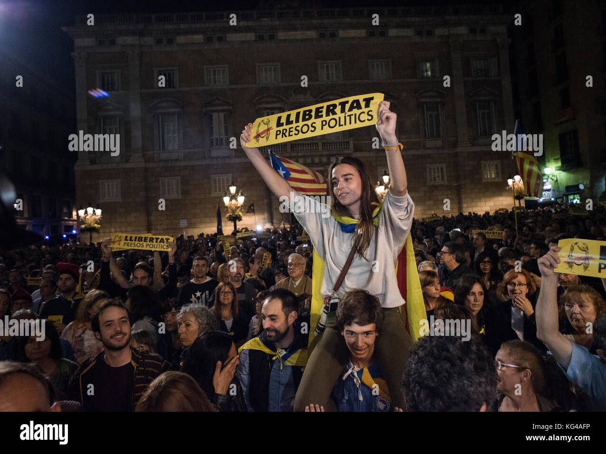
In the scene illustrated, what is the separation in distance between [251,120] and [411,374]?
83.5 feet

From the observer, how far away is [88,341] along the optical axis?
426cm

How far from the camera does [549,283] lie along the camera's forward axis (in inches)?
106

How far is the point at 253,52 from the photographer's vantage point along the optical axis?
85.5 ft

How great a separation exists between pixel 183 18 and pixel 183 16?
11cm

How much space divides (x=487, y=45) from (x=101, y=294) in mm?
28965

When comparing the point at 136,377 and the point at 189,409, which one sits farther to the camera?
the point at 136,377

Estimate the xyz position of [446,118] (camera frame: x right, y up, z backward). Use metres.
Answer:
(9.04, 6.81, -26.44)

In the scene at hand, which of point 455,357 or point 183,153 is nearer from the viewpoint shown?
point 455,357

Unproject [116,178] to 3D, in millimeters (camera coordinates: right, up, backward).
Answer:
(-11216, 2906, -25318)

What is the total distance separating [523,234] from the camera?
1001 cm

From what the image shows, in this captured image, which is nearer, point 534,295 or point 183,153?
point 534,295

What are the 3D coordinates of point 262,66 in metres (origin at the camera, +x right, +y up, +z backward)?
(-2.52, 9.99, -26.12)

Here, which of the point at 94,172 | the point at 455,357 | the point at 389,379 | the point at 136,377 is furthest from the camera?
the point at 94,172

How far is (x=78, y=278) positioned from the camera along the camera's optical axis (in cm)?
596

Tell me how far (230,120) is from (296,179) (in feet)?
66.5

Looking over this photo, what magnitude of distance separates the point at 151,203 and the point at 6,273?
58.1 feet

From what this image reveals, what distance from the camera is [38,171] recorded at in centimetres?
3332

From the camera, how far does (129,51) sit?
25315mm

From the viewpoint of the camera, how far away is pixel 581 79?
27.9 m

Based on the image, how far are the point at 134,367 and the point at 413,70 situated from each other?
88.6 ft

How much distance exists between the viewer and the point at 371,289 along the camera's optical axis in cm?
292

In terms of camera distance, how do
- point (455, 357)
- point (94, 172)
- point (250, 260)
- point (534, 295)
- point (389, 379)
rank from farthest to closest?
point (94, 172) > point (250, 260) > point (534, 295) > point (389, 379) > point (455, 357)
